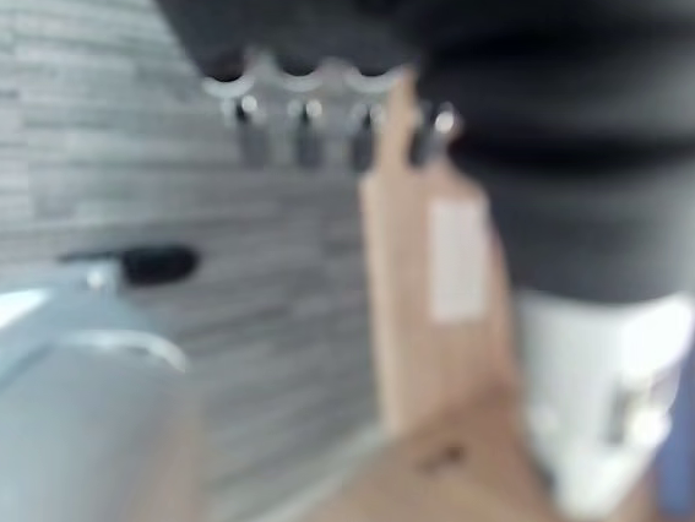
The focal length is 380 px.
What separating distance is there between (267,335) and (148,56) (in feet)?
1.376

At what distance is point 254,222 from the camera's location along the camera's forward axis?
1.983 feet

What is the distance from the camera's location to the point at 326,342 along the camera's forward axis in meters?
0.665

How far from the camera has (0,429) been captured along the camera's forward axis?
116 mm

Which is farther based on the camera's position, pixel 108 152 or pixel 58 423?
pixel 108 152

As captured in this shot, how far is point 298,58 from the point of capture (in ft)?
0.320

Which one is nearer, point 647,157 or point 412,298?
point 647,157

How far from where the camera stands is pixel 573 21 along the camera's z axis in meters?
0.072

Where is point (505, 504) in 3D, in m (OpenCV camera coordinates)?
(0.215, 0.332, 0.495)

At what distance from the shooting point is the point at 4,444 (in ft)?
0.366

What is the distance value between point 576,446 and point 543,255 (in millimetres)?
100

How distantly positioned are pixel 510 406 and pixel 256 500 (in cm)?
49.6

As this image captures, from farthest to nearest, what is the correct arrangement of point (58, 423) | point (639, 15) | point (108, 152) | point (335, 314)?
1. point (335, 314)
2. point (108, 152)
3. point (58, 423)
4. point (639, 15)

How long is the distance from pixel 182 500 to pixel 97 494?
0.032m

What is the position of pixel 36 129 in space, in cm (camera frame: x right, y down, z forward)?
(-37.1, -15.6, 47.3)

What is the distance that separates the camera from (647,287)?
99 mm

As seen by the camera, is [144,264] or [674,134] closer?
[674,134]

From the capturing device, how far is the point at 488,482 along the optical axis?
544 millimetres

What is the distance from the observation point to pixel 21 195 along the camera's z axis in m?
0.466

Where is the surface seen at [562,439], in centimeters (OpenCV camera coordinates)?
(9.1, 7.5, 15.6)

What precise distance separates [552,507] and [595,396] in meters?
0.476

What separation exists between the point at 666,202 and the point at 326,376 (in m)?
0.629

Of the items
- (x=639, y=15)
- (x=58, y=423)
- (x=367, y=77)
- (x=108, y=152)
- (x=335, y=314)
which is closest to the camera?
(x=639, y=15)
